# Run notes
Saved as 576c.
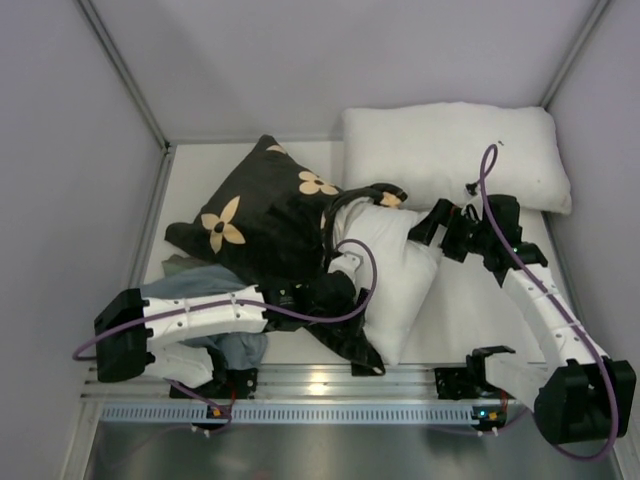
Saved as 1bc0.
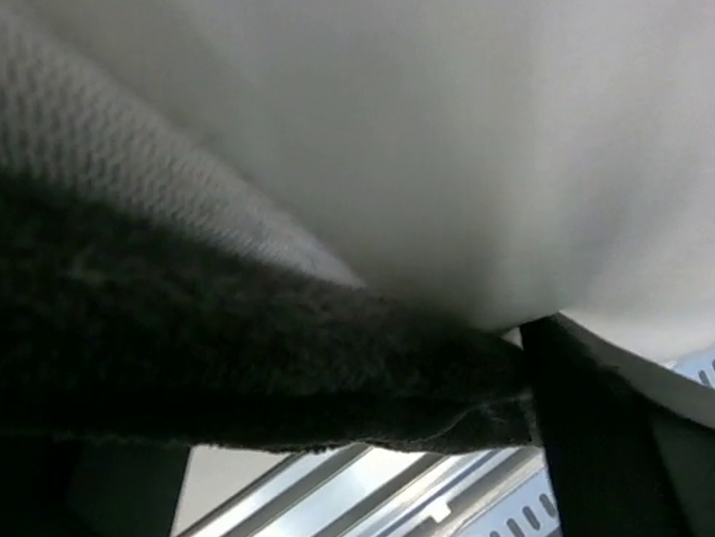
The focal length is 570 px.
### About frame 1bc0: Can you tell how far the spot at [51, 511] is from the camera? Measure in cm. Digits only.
7.8

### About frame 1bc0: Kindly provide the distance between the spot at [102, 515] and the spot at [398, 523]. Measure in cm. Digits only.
22.4

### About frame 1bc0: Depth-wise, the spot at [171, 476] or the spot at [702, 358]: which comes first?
spot at [171, 476]

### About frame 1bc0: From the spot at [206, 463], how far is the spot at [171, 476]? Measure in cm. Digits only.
14.2

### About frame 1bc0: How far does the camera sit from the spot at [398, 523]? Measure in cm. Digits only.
28.9

